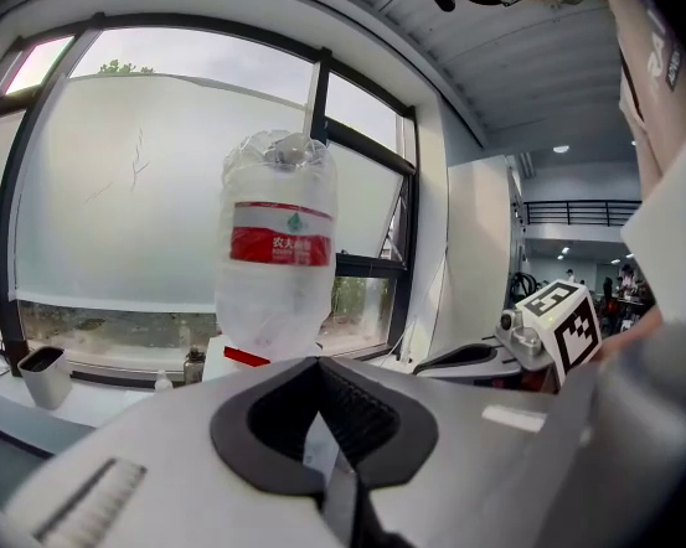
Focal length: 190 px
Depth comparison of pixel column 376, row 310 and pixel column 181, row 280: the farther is pixel column 376, row 310.
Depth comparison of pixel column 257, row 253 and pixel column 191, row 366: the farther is pixel column 191, row 366.
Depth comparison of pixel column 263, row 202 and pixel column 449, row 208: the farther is pixel column 449, row 208.
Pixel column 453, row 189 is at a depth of 1.205 m.
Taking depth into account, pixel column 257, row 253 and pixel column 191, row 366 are 0.770 m apart.
